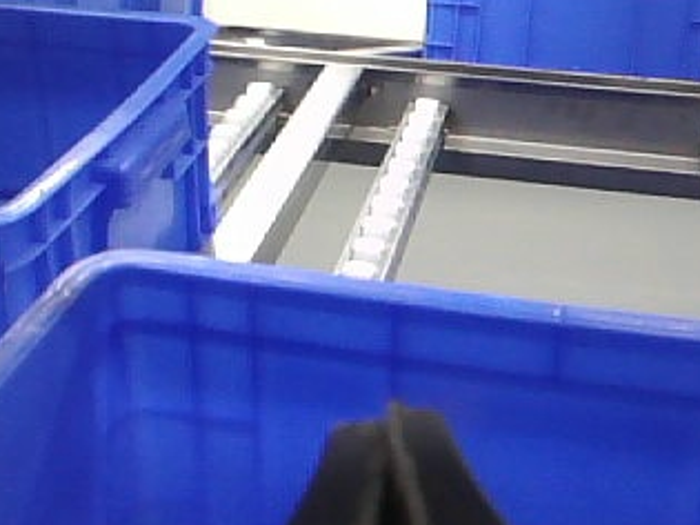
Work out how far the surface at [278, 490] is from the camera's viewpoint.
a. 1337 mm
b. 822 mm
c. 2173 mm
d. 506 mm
d
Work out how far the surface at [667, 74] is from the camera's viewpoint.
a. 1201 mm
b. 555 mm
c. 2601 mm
a
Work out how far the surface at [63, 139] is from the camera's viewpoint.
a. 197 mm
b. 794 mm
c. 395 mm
b
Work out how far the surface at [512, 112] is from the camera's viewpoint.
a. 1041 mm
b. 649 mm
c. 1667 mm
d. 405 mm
a
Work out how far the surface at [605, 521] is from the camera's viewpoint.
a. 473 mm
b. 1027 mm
a
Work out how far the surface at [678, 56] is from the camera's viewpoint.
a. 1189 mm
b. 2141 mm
a
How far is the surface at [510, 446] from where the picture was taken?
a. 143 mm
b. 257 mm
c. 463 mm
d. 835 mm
c
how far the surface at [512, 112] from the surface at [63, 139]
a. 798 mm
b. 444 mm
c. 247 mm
b
